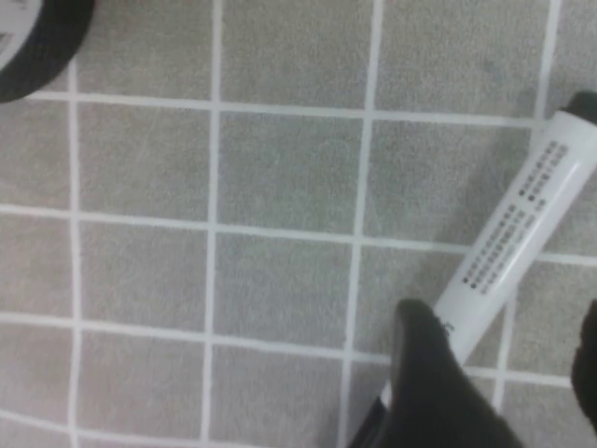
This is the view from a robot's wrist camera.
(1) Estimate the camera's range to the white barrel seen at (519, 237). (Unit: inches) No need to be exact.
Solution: Looks like 6 in.
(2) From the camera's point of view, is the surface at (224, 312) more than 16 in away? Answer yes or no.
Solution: No
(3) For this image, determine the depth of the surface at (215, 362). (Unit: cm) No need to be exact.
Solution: It's 20 cm away.
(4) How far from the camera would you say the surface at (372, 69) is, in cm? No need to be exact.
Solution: Roughly 17 cm.
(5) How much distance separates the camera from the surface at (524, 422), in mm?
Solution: Looks like 182 mm.
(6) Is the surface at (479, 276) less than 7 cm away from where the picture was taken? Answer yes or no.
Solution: No
